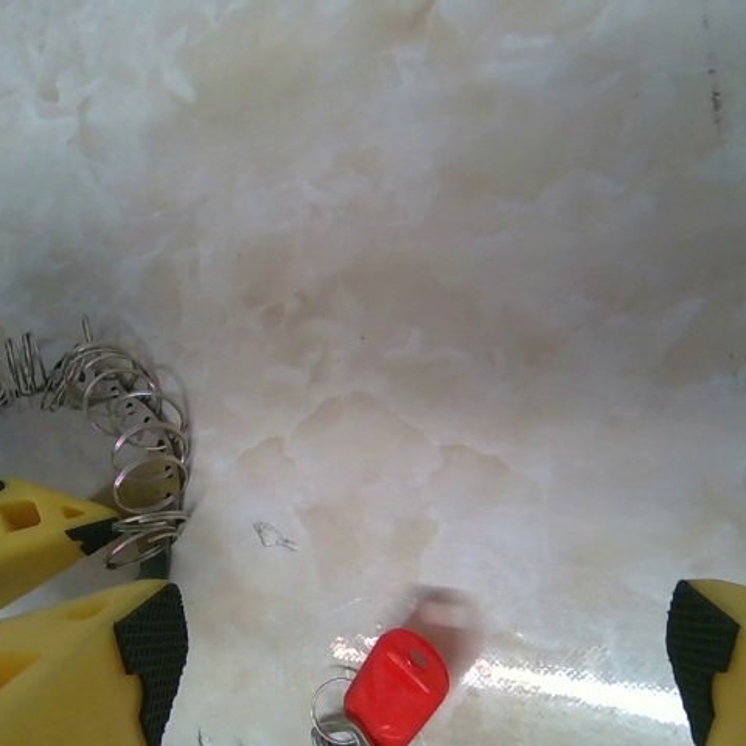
Measured from the fingertips in the gripper frame, the red tag located at x=398, y=690 lies one centimetre left, seven centimetres down and four centimetres forward.
